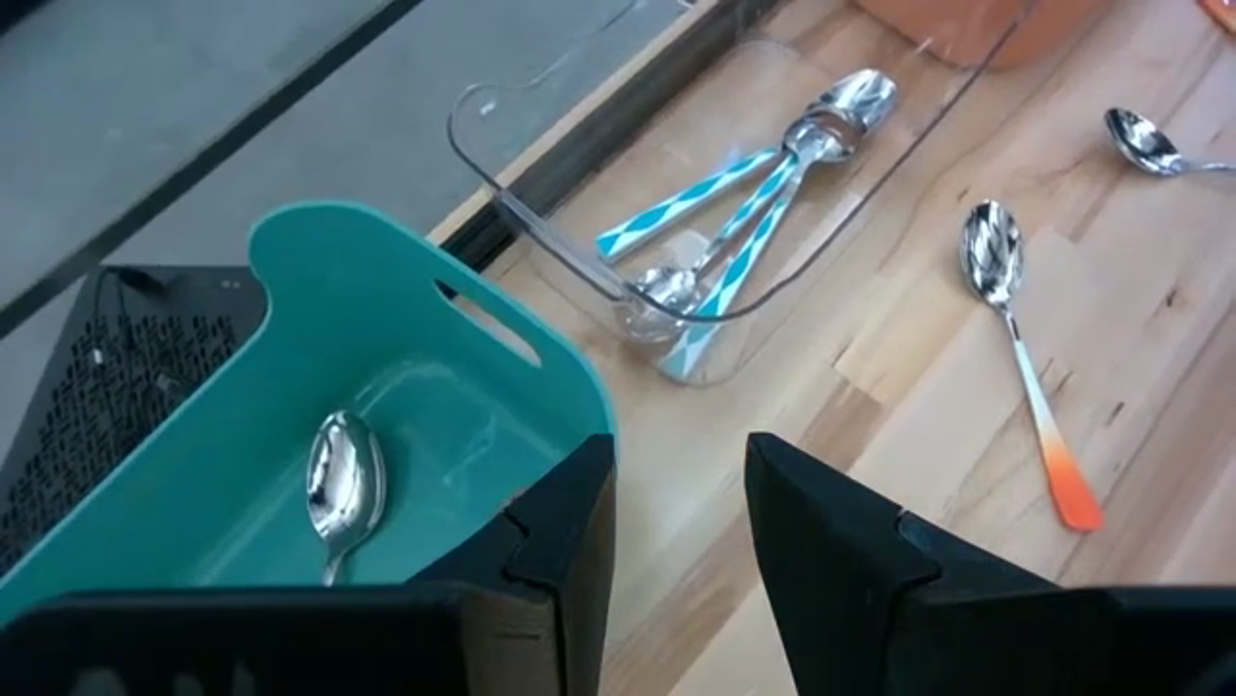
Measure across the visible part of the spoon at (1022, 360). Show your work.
Actual size ≈ 16.6 cm
Opposite edges: (978, 205), (1071, 526)
Size in pixels = √((1071 − 978)² + (526 − 205)²) = 334 px
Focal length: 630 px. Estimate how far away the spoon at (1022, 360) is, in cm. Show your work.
Distance from the camera = focal length × actual size / size in pixels = 630 × 16.6 / 334 = 31.3 cm
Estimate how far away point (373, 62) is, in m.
1.60
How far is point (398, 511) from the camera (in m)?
0.31
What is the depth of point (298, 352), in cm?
29.4
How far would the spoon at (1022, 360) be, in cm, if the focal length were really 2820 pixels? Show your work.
Distance from the camera = focal length × actual size / size in pixels = 2820 × 16.6 / 334 = 140.2 cm
